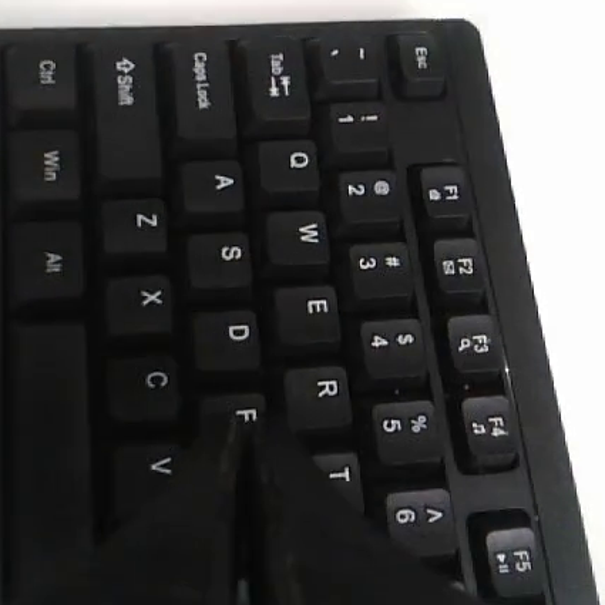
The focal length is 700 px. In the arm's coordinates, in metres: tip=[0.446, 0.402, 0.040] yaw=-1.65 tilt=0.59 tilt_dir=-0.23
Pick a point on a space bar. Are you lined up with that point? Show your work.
Space bar: pixel (49, 483)
Where the gripper would land: (226, 494)
Error right in the image ~ -0.036 m
Error up in the image ~ 0.001 m
Image right, in the arm's axes = (cos(yaw), sin(yaw)) = (cos(-1.65), sin(-1.65)) = (-0.079, -0.997)
Image up, in the arm's axes = (-sin(yaw), cos(yaw)) = (0.997, -0.079)
Move = error right * image right + error up * image up = -0.036 * (-0.079, -0.997) + 0.001 * (0.997, -0.079) = (0.004, 0.036) m
Goal = tip + move = (0.446, 0.402) + (0.004, 0.036) = (0.450, 0.438) m
Length of the move = sqrt(0.004**2 + 0.036**2) = 0.036 m
Lined up (within 0.02 m)? 0.036 >= 0.02, so no
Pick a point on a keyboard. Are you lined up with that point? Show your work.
Keyboard: pixel (195, 222)
Where the gripper would land: (226, 494)
Error right in the image ~ -0.008 m
Error up in the image ~ 0.062 m
Image right, in the arm's axes = (cos(yaw), sin(yaw)) = (cos(-1.65), sin(-1.65)) = (-0.079, -0.997)
Image up, in the arm's axes = (-sin(yaw), cos(yaw)) = (0.997, -0.079)
Move = error right * image right + error up * image up = -0.008 * (-0.079, -0.997) + 0.062 * (0.997, -0.079) = (0.062, 0.003) m
Goal = tip + move = (0.446, 0.402) + (0.062, 0.003) = (0.508, 0.405) m
Length of the move = sqrt(0.062**2 + 0.003**2) = 0.062 m
Lined up (within 0.02 m)? 0.062 >= 0.02, so no
